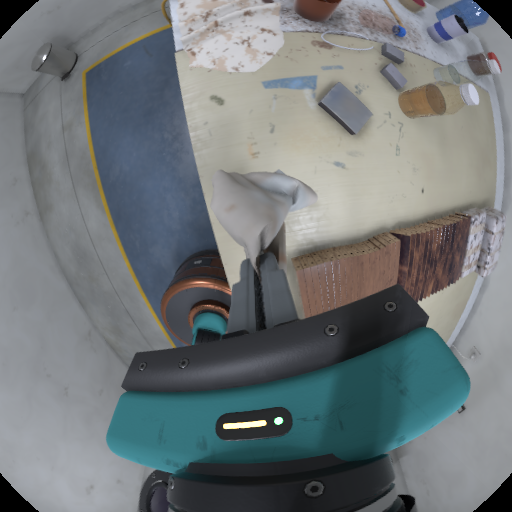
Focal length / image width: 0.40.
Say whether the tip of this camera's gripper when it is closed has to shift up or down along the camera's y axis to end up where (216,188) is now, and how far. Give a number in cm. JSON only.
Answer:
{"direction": "up", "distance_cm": 5.5}

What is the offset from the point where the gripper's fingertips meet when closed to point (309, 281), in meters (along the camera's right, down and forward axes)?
(0.112, 0.047, 0.273)

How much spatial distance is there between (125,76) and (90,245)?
136.6 cm

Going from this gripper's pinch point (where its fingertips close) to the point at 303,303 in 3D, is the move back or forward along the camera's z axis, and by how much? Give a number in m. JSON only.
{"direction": "forward", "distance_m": 0.299}

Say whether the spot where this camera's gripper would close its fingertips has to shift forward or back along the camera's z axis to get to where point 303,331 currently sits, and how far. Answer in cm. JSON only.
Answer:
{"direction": "back", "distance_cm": 9.4}

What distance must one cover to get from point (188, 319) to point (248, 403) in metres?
1.086

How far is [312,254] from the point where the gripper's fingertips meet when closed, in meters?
0.325

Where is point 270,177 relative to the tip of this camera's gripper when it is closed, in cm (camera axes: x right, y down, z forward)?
(1.1, -8.4, 3.3)

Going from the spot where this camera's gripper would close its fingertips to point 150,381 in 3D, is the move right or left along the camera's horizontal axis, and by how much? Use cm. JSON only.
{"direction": "left", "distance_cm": 4.1}

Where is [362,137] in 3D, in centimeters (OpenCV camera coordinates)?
(23.1, -25.8, 34.5)

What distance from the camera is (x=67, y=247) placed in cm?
131.4

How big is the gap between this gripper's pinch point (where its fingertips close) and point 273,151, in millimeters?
303

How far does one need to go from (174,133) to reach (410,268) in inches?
53.19

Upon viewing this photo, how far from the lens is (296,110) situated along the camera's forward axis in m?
0.325

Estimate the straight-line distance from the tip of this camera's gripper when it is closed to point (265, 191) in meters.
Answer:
0.062

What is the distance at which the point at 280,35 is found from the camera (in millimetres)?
238

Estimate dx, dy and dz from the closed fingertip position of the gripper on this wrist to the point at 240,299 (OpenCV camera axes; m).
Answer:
(-0.012, 0.015, -0.046)

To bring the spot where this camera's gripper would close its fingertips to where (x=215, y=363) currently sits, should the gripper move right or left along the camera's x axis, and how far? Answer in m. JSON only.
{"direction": "left", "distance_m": 0.016}

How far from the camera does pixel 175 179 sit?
1155 millimetres

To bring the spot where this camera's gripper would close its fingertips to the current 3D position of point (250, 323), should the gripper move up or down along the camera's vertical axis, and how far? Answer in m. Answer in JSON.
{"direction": "down", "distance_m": 0.022}
